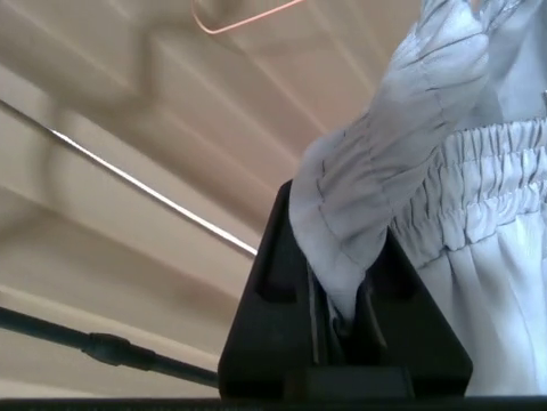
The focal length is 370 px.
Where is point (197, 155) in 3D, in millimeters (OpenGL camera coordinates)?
(-124, 82, -619)

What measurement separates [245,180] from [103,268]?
286 mm

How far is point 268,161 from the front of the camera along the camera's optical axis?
2.216ft

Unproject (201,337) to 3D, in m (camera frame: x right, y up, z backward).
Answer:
(-0.150, -0.275, -0.787)

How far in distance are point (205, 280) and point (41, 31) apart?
0.496 metres

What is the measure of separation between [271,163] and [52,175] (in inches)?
13.38

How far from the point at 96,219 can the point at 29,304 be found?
6.10 inches

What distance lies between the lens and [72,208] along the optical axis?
0.589 meters

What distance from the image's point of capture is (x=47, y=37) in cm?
49.3

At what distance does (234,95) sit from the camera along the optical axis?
585 mm

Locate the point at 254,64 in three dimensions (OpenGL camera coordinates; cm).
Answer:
(-2.9, 22.5, -59.5)

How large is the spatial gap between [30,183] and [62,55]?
184 mm

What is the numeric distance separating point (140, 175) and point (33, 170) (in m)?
0.140

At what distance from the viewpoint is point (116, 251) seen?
2.191ft

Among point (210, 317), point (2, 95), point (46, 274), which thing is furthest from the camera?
point (210, 317)

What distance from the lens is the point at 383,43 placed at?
69.4cm

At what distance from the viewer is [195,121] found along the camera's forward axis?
23.64 inches

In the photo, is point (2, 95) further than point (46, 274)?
No

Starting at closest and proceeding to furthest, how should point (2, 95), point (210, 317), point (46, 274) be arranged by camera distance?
point (2, 95), point (46, 274), point (210, 317)

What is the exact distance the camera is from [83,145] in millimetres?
504

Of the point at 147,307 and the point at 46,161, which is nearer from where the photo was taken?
the point at 46,161

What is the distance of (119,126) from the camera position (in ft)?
1.740
